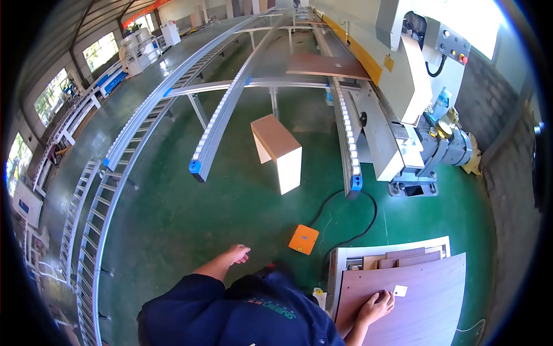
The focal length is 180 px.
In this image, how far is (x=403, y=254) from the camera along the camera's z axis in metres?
0.539

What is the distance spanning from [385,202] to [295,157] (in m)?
1.076

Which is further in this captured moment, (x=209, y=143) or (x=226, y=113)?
(x=226, y=113)

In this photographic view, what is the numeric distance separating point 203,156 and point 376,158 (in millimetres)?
972

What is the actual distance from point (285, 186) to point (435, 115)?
52.39 inches

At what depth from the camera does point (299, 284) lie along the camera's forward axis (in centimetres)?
117.4

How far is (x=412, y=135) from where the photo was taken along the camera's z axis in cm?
72.5

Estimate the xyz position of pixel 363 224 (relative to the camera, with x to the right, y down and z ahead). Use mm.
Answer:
(791, 522, 1440)

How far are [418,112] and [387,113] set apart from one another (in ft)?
0.667

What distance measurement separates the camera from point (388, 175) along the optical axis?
891 millimetres

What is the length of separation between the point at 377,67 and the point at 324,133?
1110 mm

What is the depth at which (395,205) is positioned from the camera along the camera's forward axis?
4.918 feet

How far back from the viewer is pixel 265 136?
4.189ft

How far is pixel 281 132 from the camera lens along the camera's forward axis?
52.43 inches

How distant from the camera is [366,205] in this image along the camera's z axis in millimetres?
1542

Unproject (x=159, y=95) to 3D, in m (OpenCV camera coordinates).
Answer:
(-1.137, -0.702, 1.325)

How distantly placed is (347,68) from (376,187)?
1.172 meters

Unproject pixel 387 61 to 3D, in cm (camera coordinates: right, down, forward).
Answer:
(63.2, -61.1, 73.2)

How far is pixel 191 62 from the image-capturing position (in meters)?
1.694
